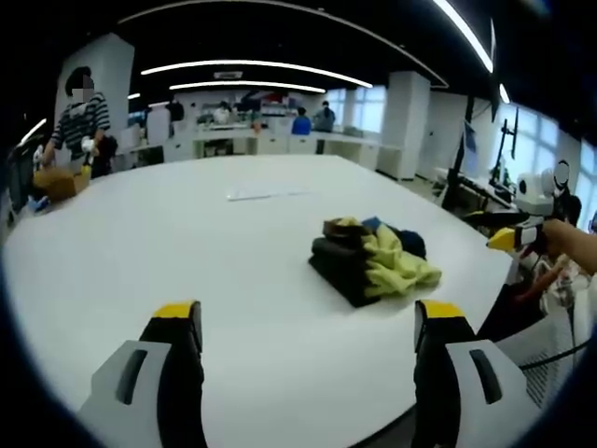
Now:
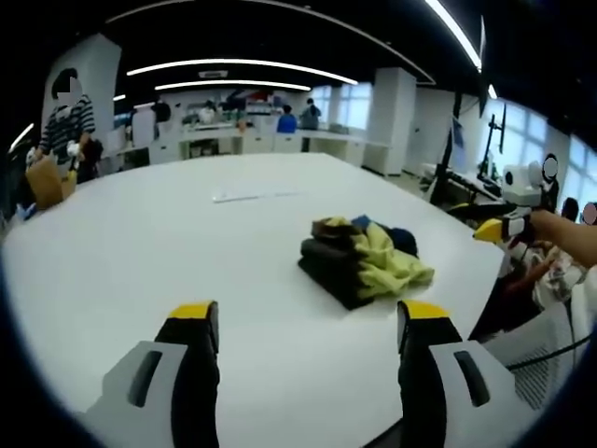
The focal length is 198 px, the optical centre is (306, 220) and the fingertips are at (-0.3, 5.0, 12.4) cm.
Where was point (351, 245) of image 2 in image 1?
[360, 244]
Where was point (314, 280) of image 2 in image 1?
[324, 278]
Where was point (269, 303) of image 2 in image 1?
[277, 299]
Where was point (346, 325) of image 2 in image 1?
[352, 323]
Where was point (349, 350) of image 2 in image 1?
[353, 347]
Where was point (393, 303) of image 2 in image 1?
[400, 303]
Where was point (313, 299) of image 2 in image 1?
[322, 296]
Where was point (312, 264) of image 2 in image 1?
[322, 262]
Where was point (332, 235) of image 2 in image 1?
[341, 234]
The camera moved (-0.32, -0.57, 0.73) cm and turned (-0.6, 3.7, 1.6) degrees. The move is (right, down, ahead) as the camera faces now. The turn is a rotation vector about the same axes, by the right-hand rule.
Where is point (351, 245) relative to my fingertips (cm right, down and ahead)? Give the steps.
Match in image 1: (360, 244)
Lens distortion: small
Corrected for the turn = (360, 244) rotated by (0.6, -3.7, -1.6) degrees = (347, 240)
Parallax in y = 240 - 245 = -5 px, too small to triangulate
Estimated depth ~ 26.7 cm
Right of the camera ~ 6.3 cm
Down from the camera ~ 3.4 cm
Offset = (right, down, depth) - fingertips = (6.3, 3.4, 26.7) - (-0.3, 5.0, 12.4) = (6.6, -1.6, 14.3) cm
Between the fingers? no
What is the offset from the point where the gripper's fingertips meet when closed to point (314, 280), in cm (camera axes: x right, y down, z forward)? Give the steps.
Match in image 1: (324, 278)
Lens distortion: small
Corrected for the turn = (324, 278) rotated by (0.6, -3.7, -1.6) degrees = (313, 275)
Parallax in y = 275 - 280 = -5 px, too small to triangulate
Estimated depth ~ 29.5 cm
Right of the camera ~ 1.3 cm
Down from the camera ~ 9.2 cm
Offset = (right, down, depth) - fingertips = (1.3, 9.2, 29.5) - (-0.3, 5.0, 12.4) = (1.6, 4.2, 17.1) cm
Between the fingers? no
